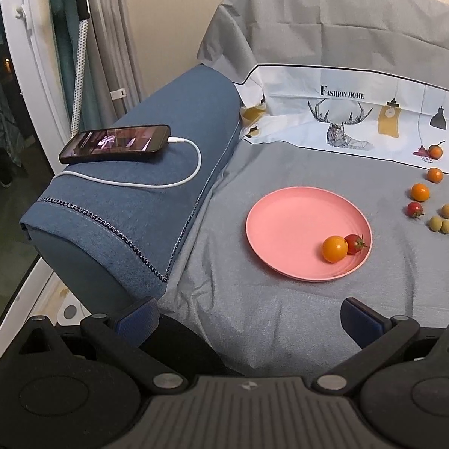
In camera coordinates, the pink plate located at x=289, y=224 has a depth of 45.4 cm.
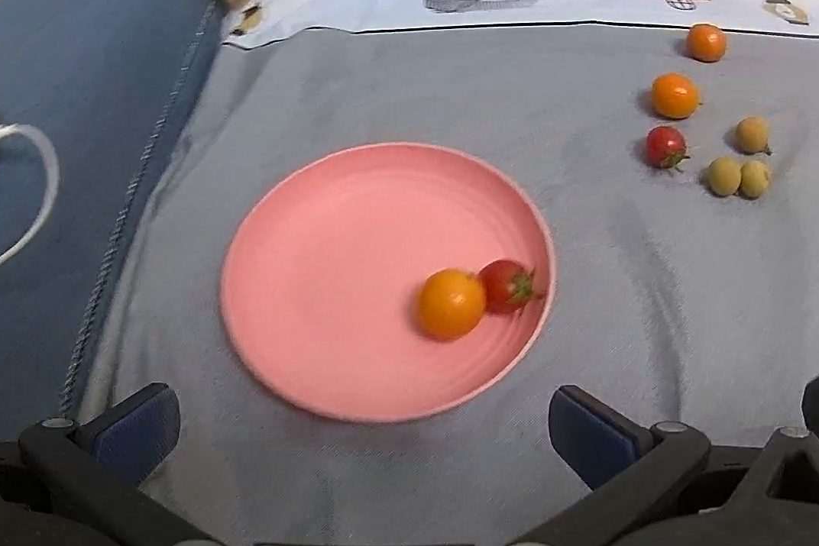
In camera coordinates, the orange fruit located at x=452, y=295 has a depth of 30.4 cm.
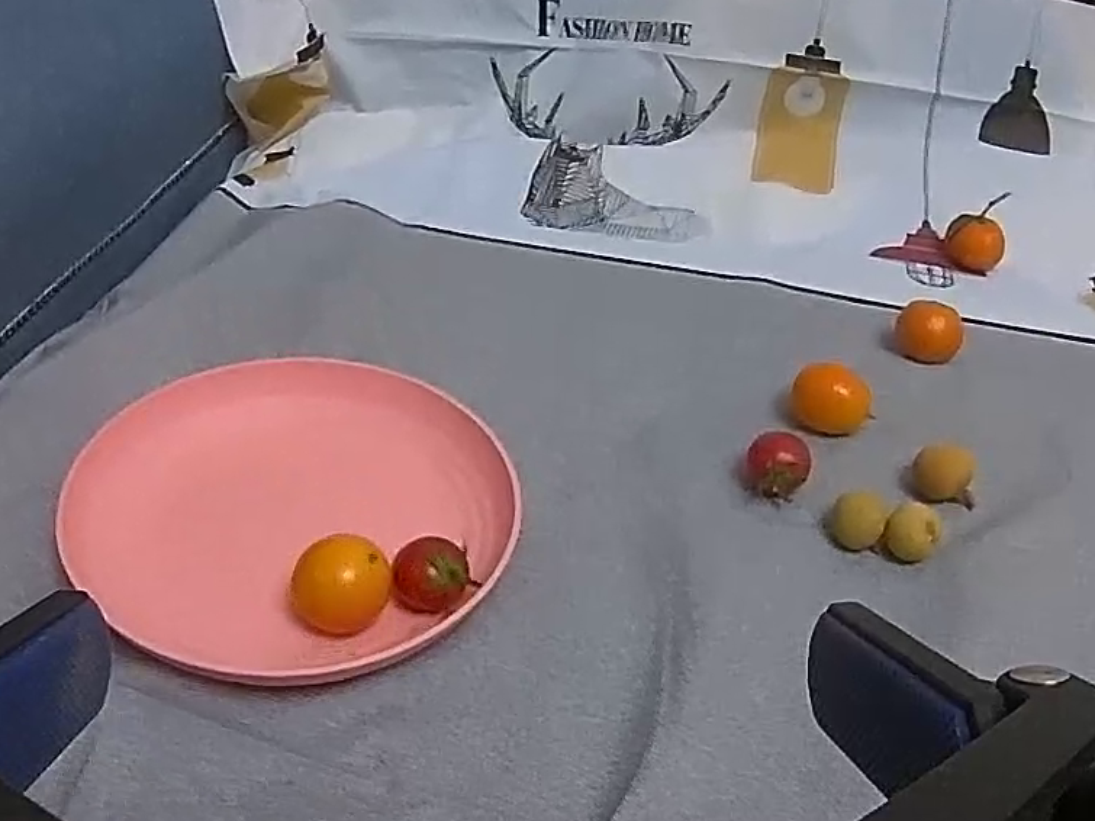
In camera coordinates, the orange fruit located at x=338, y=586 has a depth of 41.3 cm.
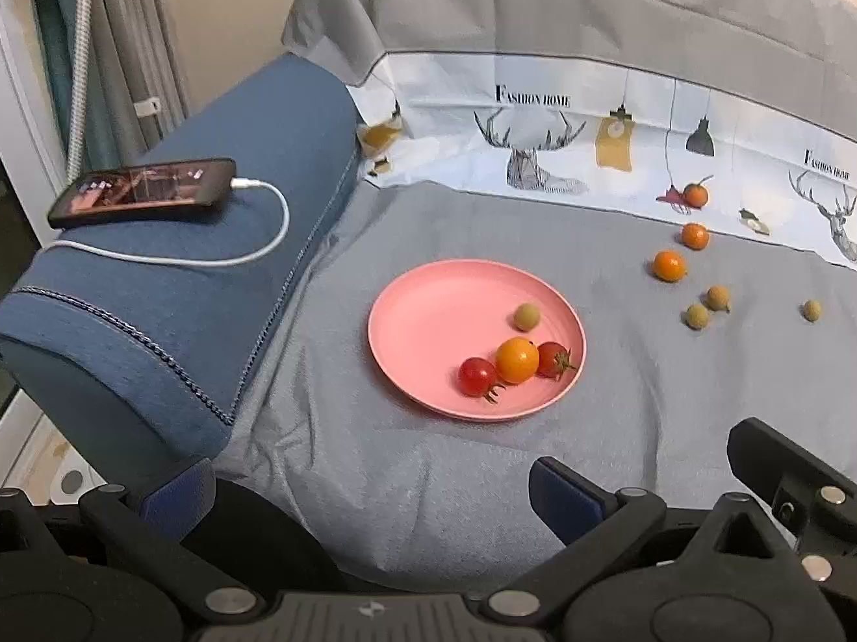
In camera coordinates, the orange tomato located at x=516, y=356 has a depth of 39.1 cm.
